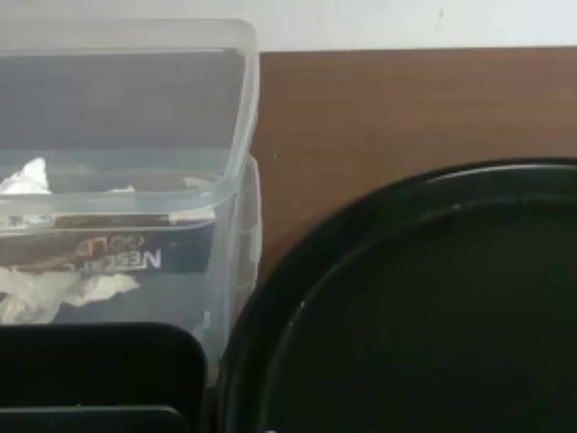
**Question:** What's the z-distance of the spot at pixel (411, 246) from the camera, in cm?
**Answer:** 38.1 centimeters

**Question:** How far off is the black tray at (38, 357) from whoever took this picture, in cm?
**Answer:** 28.2 centimeters

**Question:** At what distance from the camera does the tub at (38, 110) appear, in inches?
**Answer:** 16.5 inches

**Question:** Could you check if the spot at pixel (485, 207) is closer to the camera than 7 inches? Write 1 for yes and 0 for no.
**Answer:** 0

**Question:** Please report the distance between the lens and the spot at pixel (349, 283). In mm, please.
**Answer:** 359 millimeters

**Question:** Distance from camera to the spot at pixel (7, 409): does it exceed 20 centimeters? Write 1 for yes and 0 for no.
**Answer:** 1

